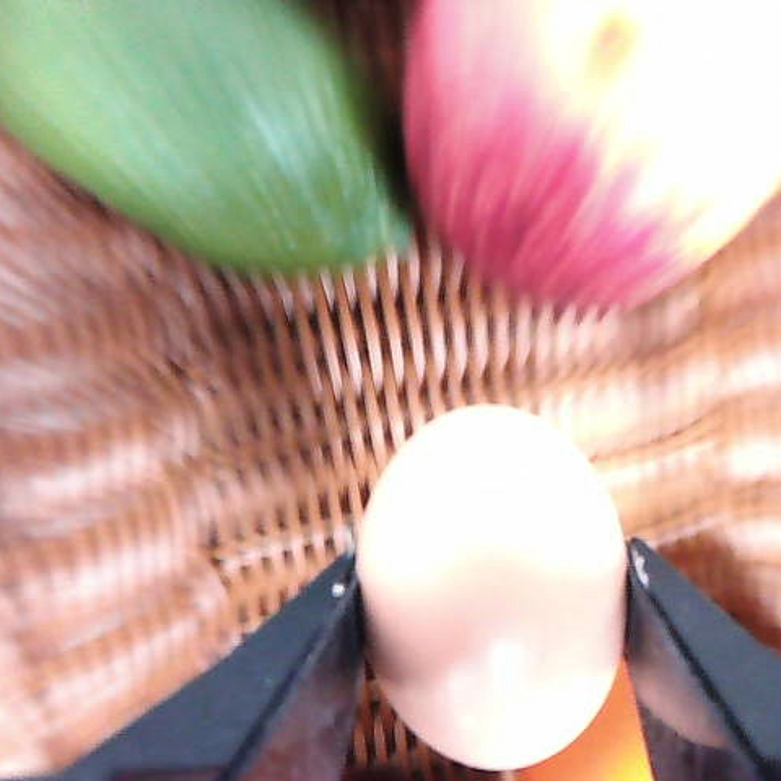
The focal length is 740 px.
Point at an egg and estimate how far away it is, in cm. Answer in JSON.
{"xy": [492, 544], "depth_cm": 9.8}
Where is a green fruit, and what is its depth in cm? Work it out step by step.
Position in the image: (217, 121)
Endpoints: (13, 135), (386, 135)
Size in pixels = 386 − 13 = 373 px
True size ≈ 6.6 cm
Depth = focal length × true size / size in pixels = 740 × 6.6 / 373 = 13.1 cm
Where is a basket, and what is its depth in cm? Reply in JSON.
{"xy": [184, 427], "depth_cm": 17.8}
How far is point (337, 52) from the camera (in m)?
0.137
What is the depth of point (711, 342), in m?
0.186
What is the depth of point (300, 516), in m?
0.187
